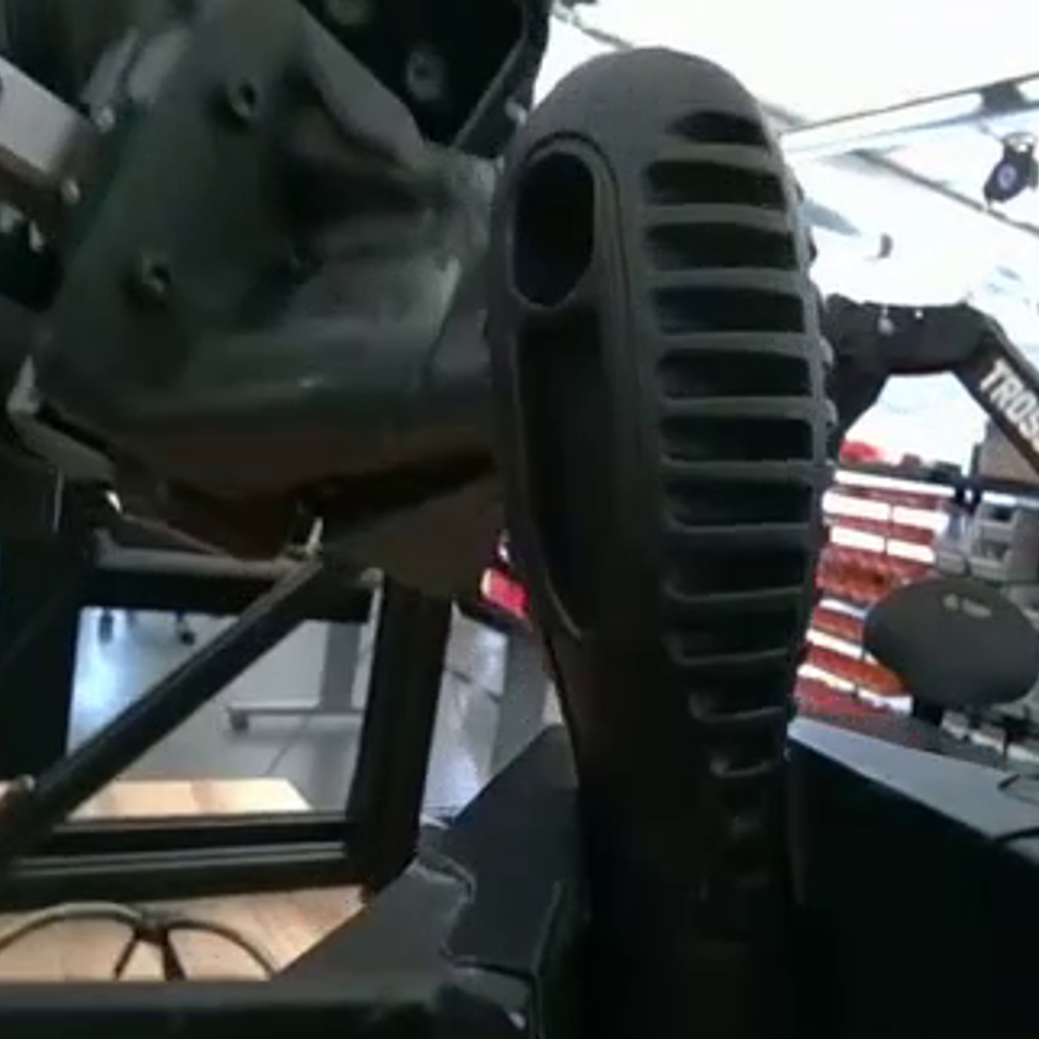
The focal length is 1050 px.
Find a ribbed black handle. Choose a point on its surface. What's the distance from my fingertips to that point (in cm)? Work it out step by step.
Where the fingertips would meet: at (686, 774), depth ~ 11.0 cm
Ribbed black handle: at (656, 350), depth ~ 6.7 cm
Ahead = object depth - fingertip depth = 6.7 - 11.0 = -4.3 cm
Right of the fingertips ~ -0.6 cm
Down from the fingertips ~ -3.5 cm
Total distance = sqrt(ahead**2 + right**2 + down**2) = sqrt((-4.3)**2 + (-0.6)**2 + (-3.5)**2) = 5.6 cm
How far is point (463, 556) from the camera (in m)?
0.143
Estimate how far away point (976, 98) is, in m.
3.689
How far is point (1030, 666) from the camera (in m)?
2.383
